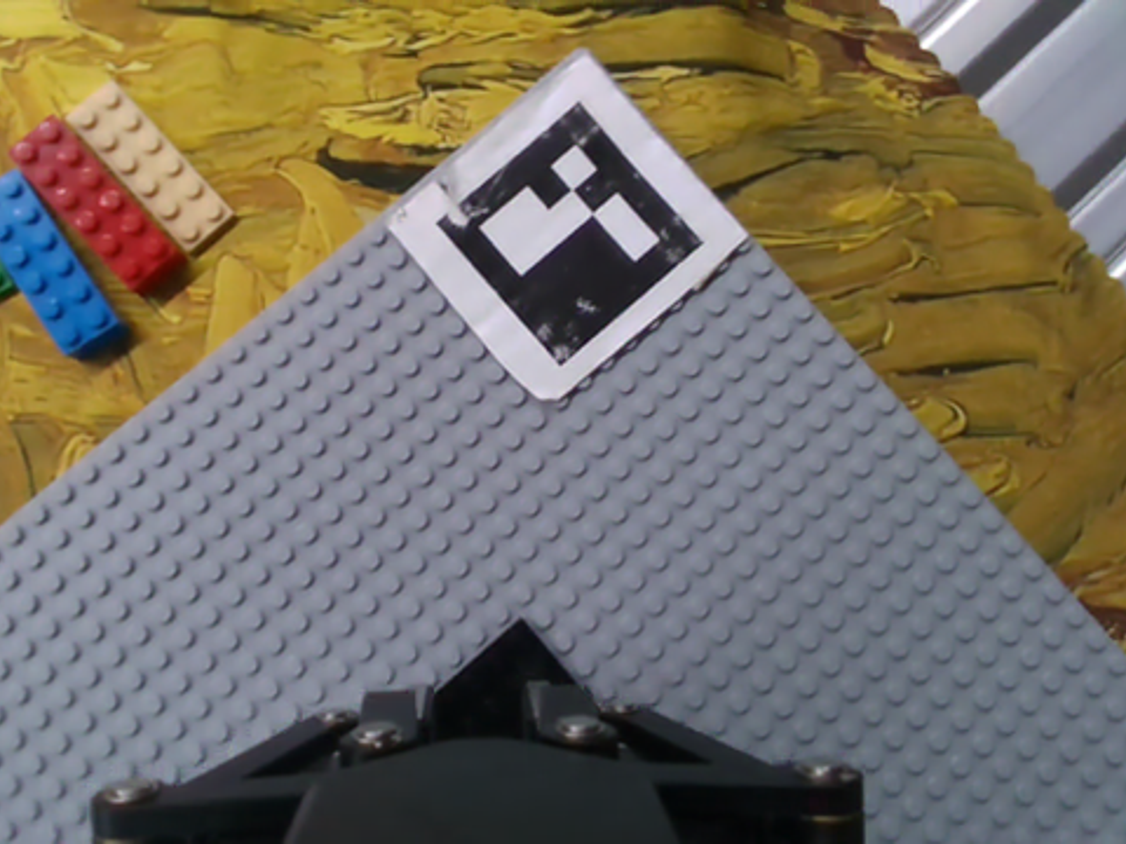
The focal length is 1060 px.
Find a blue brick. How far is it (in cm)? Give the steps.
Location: (71, 305)
Opposite edges: (19, 285), (71, 249)
Apparent span = √((71 − 19)² + (285 − 249)²) = 63 px
Physical span ≈ 1.6 cm
Distance from the camera = focal length × physical span ÷ apparent span = 1060 × 1.6 ÷ 63 = 26.9 cm
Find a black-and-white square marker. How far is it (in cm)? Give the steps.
Location: (566, 226)
Opposite edges: (464, 316), (665, 143)
Apparent span = √((665 − 464)² + (316 − 143)²) = 265 px
Physical span ≈ 7.1 cm
Distance from the camera = focal length × physical span ÷ apparent span = 1060 × 7.1 ÷ 265 = 28.4 cm
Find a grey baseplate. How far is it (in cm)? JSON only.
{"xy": [346, 507], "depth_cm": 27.5}
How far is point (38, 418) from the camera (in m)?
0.28
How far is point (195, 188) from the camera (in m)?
0.28
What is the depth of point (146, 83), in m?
0.28
